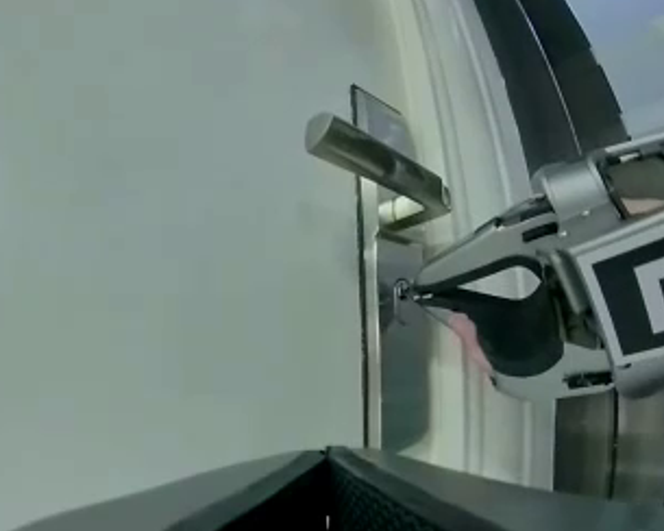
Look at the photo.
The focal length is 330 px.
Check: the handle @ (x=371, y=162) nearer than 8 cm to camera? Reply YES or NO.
NO
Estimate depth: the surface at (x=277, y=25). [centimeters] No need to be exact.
Roughly 26 cm from the viewpoint.
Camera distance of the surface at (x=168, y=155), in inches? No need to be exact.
Roughly 7 in from the viewpoint.
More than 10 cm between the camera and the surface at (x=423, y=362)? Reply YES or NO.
YES
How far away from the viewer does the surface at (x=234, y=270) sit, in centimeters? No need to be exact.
19 cm.
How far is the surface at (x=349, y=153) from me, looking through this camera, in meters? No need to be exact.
About 0.18 m from the camera.
